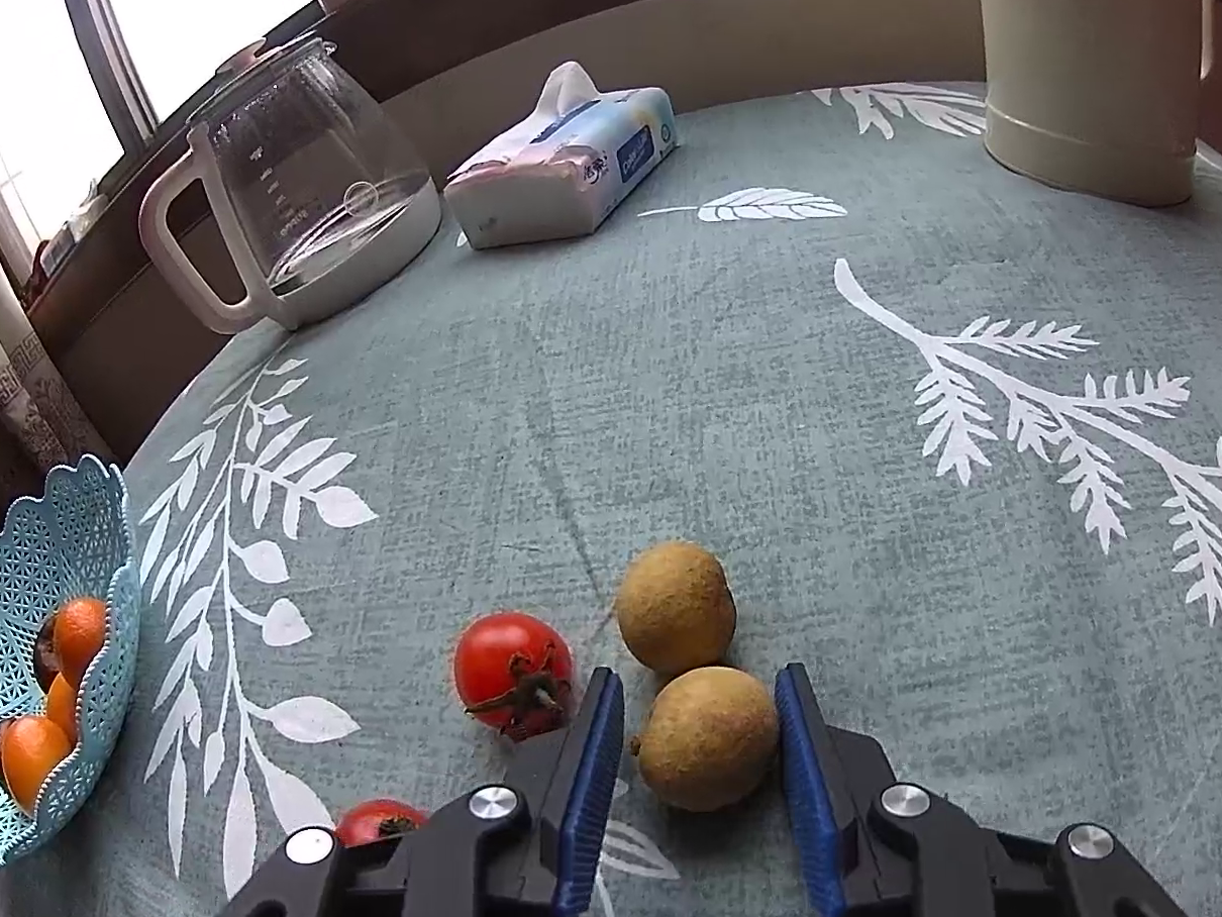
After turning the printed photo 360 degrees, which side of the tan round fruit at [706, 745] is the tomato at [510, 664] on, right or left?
left
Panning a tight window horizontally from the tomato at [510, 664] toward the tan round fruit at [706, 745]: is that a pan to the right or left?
right
